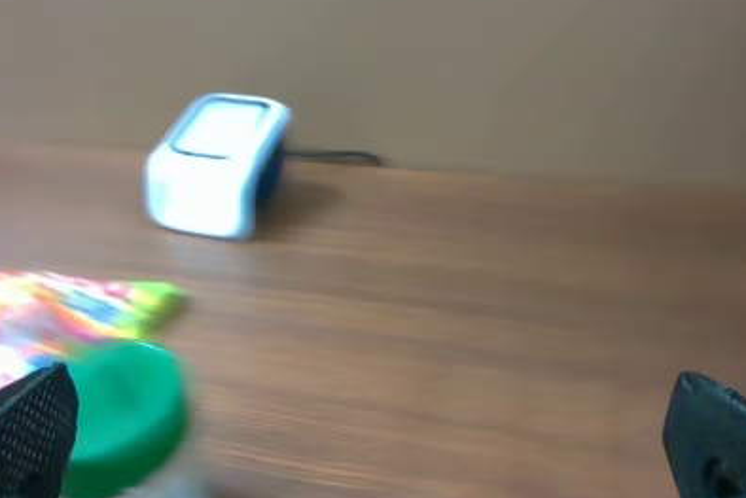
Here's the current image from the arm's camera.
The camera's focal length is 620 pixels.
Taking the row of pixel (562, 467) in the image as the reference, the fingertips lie above it.
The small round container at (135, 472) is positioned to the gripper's left.
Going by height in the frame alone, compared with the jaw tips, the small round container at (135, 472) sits lower.
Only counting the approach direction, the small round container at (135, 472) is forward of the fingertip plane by 8.4 cm.
